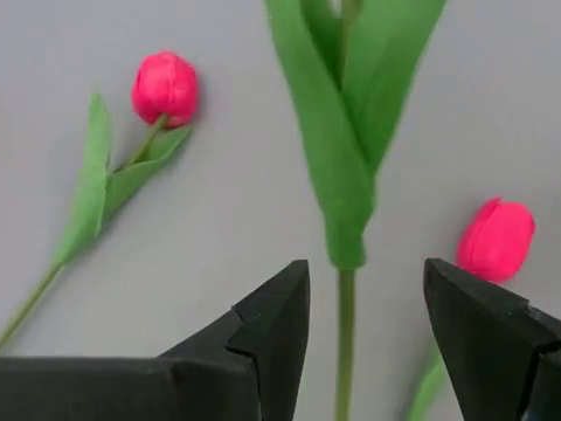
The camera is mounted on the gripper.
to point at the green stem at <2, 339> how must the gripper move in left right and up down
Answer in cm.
Shift it 18.7 cm left and 7.8 cm down.

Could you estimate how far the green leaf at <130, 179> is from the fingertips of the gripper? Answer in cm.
17.0 cm, roughly.

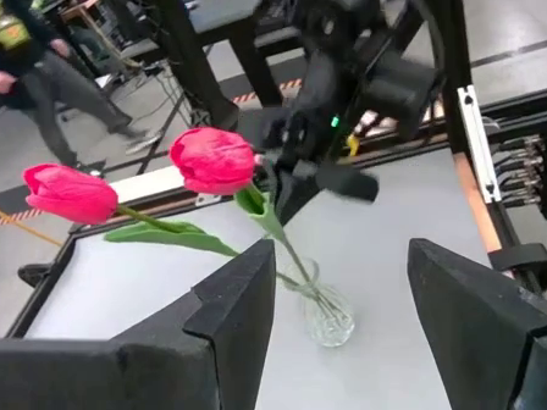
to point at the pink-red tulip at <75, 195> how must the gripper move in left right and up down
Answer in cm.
Shift it 10.4 cm left and 0.0 cm up.

